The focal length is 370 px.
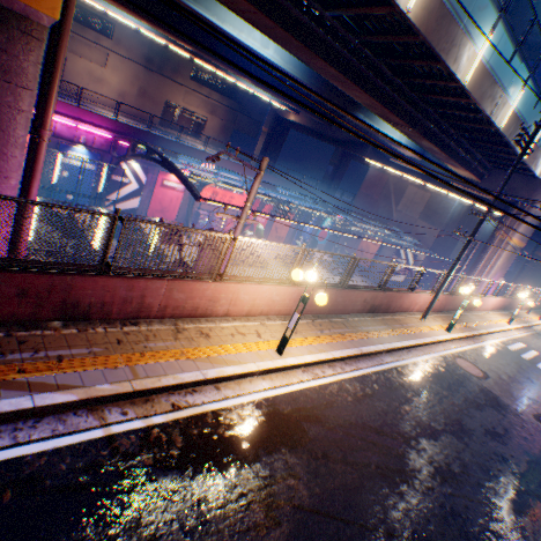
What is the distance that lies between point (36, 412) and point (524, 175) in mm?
31395

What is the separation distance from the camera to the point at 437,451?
26.8ft

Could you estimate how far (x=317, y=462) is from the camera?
6518 mm

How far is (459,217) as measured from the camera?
40749 mm

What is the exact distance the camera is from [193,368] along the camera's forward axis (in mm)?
7292

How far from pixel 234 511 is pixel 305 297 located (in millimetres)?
4500

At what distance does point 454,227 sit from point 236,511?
141 feet

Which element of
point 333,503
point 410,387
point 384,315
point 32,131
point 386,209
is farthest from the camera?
point 386,209

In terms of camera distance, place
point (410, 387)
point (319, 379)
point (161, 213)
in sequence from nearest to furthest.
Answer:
point (319, 379), point (410, 387), point (161, 213)

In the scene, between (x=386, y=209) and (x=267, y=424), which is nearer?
(x=267, y=424)

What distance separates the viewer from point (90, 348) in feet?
22.1

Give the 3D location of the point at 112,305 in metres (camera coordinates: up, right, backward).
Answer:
(-0.71, -3.09, -7.50)

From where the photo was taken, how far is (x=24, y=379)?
5613 mm

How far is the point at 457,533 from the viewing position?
245 inches

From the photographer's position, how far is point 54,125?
25.4 meters

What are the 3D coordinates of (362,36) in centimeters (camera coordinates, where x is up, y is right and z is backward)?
(891, 354, -1407)

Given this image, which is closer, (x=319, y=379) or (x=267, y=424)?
(x=267, y=424)

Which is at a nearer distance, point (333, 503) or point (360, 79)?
point (333, 503)

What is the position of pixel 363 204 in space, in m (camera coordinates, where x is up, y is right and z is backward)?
(8.43, 11.99, -46.68)

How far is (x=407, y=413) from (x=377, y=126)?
21.9 meters

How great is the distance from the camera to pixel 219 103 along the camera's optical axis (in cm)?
5275

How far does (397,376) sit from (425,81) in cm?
1262

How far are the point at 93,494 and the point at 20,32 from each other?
22.5 ft
